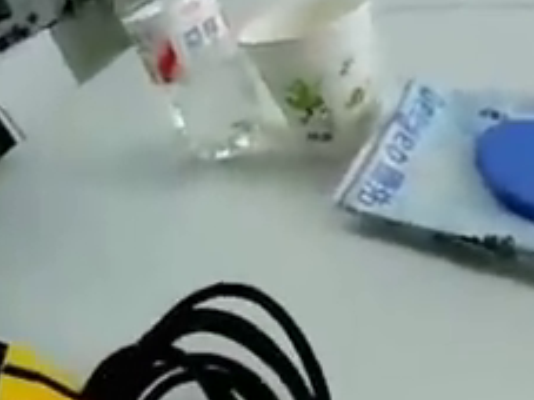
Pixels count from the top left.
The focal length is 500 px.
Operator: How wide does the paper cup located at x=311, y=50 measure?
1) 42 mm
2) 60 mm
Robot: 2) 60 mm
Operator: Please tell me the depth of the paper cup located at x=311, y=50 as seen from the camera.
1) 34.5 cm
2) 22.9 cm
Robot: 2) 22.9 cm
